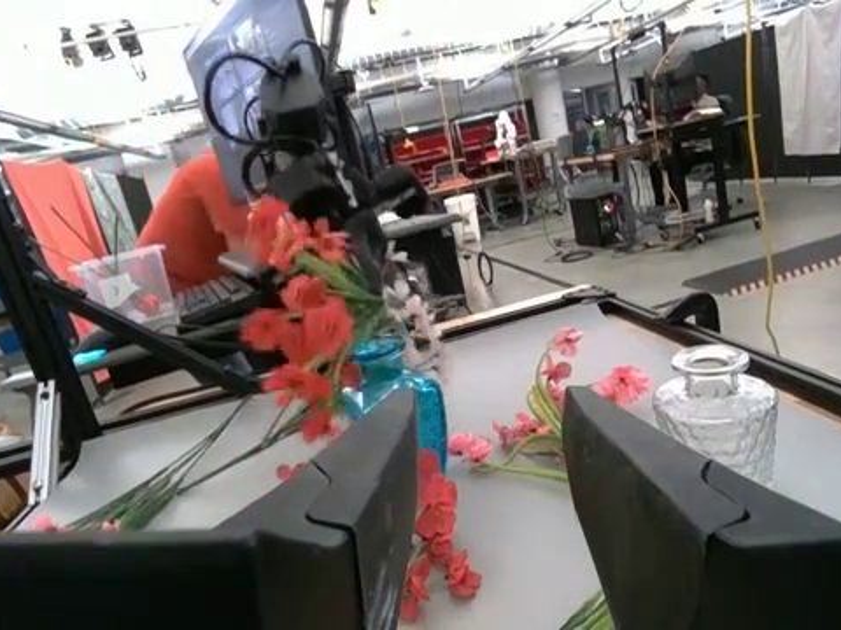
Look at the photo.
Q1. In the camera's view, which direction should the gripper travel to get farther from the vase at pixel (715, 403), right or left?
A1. Left

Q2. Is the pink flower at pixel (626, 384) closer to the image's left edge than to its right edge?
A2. No

